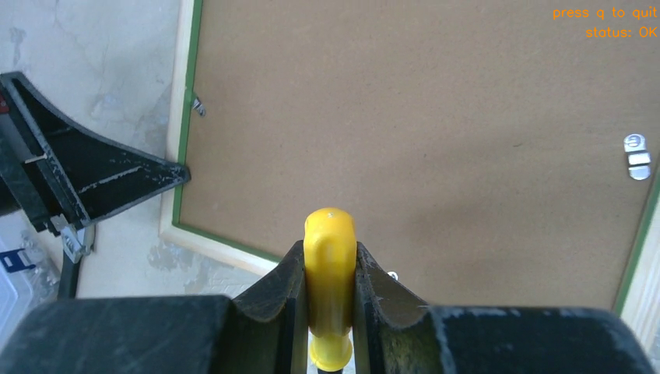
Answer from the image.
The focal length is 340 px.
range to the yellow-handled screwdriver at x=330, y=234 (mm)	102
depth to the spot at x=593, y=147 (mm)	175
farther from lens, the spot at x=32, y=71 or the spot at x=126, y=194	spot at x=32, y=71
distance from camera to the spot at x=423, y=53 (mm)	203
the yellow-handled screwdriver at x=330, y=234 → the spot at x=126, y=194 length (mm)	213
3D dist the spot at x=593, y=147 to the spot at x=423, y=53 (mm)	106
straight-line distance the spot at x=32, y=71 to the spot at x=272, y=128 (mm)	331
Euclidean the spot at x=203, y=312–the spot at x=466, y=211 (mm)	191
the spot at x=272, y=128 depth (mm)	248
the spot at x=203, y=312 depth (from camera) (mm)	33
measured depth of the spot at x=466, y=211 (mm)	201
